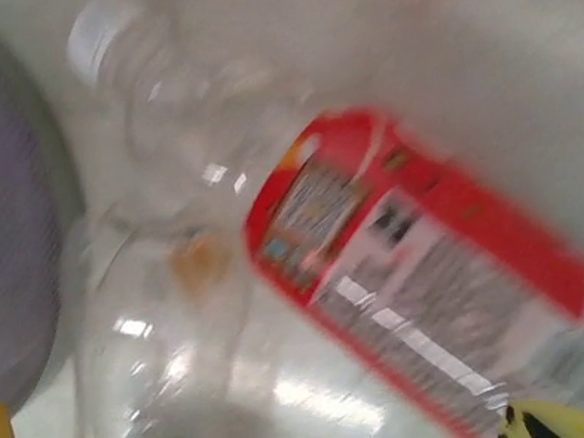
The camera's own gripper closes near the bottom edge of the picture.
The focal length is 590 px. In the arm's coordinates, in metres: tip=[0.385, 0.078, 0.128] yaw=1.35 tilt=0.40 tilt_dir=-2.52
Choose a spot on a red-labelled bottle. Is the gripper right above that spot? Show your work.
Red-labelled bottle: pixel (431, 285)
Going straight down, the gripper lands at: (323, 307)
Offset right in the image: about 0.026 m
Offset up in the image: about 0.009 m
Image right, in the arm's axes = (cos(yaw), sin(yaw)) = (cos(1.35), sin(1.35)) = (0.219, 0.976)
Image up, in the arm's axes = (-sin(yaw), cos(yaw)) = (-0.976, 0.219)
Move = offset right * image right + offset up * image up = 0.026 * (0.219, 0.976) + 0.009 * (-0.976, 0.219) = (-0.003, 0.027) m
Target = tip + move = (0.385, 0.078) + (-0.003, 0.027) = (0.382, 0.105) m
Length of the move = sqrt((-0.003)^2 + 0.027^2) = 0.027 m
Lined up (within 0.02 m)? 0.027 >= 0.02, so no
